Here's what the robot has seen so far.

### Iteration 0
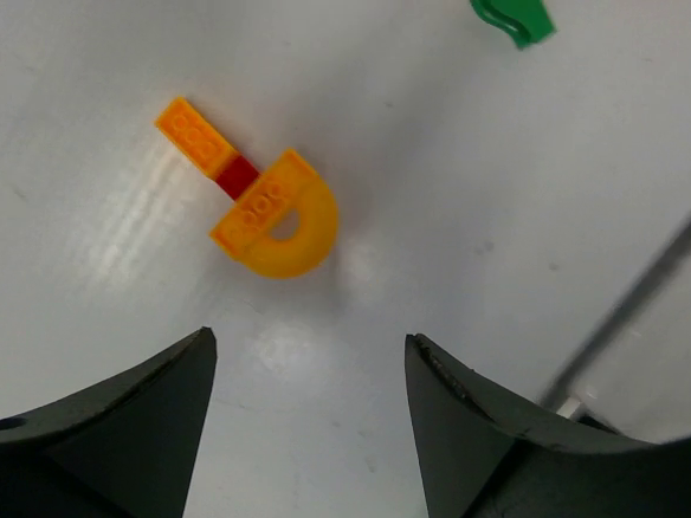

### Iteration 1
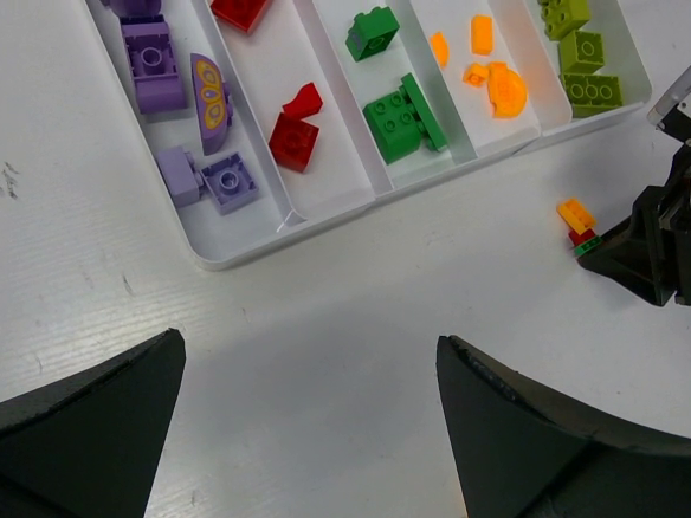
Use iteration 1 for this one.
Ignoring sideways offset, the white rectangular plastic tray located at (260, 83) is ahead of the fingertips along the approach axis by 0.274 m.

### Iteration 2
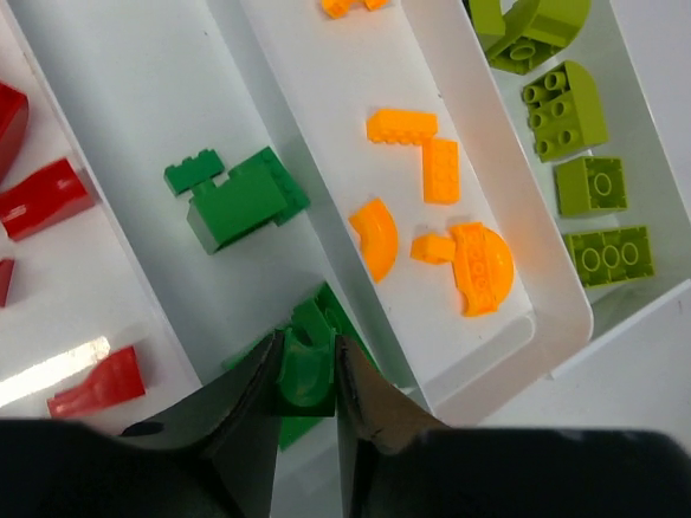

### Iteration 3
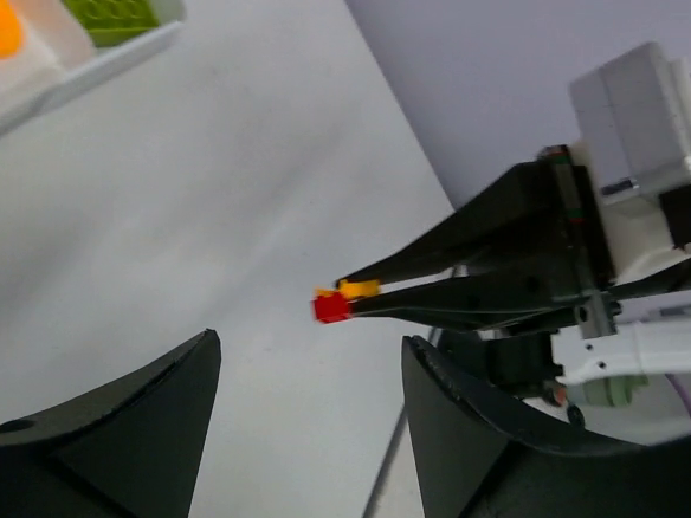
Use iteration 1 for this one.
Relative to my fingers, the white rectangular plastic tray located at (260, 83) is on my left.
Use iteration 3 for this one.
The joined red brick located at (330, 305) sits 0.071 m from the gripper's fingertips.
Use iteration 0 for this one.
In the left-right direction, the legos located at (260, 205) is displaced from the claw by 0.021 m to the left.
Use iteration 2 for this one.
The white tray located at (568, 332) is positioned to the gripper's right.
